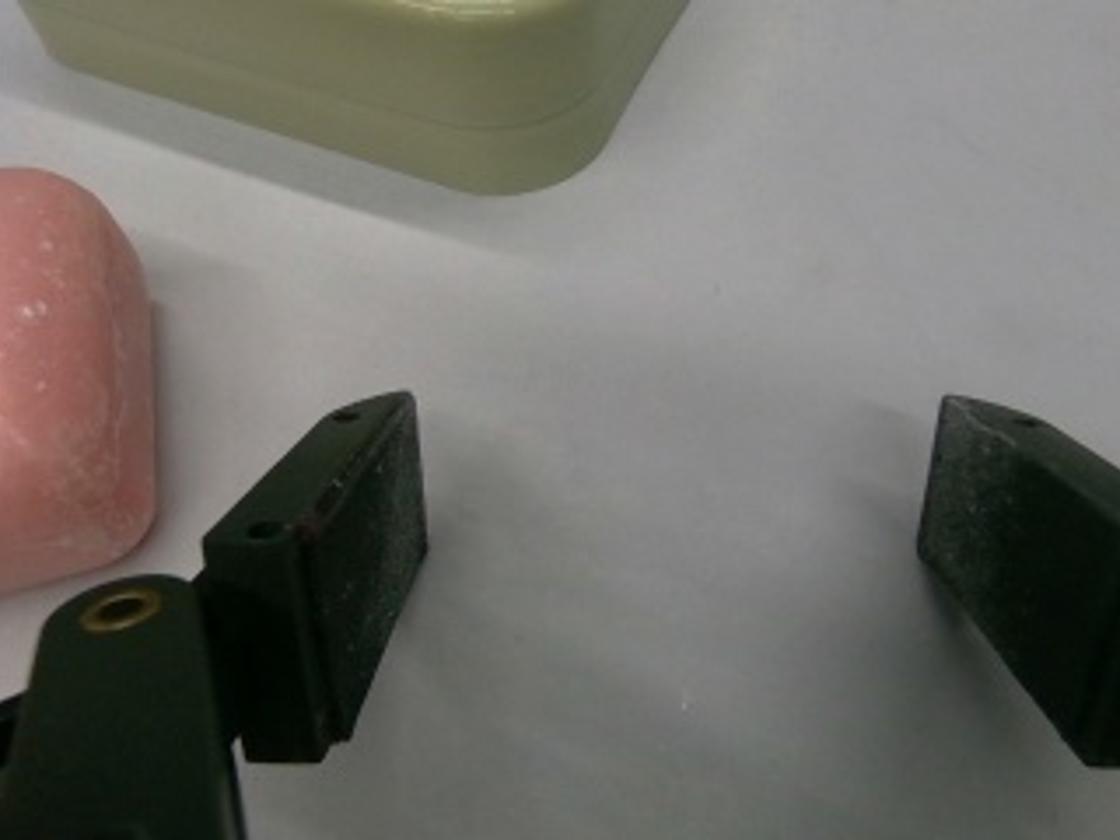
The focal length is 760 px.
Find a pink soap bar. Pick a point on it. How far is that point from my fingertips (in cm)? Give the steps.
Where the fingertips would meet: at (671, 463), depth ≈ 11.2 cm
Pink soap bar: at (12, 344), depth ≈ 8.7 cm
Forward = object depth - fingertip depth = 8.7 - 11.2 = -2.5 cm
Right of the fingertips ≈ -7.8 cm
Down from the fingertips ≈ -1.5 cm
Total distance = √(forward² + right² + down²) = √((-2.5)² + (-7.8)² + (-1.5)²) = 8.3 cm
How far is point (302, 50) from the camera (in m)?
0.12
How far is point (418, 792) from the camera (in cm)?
9.1
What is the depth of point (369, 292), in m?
0.12
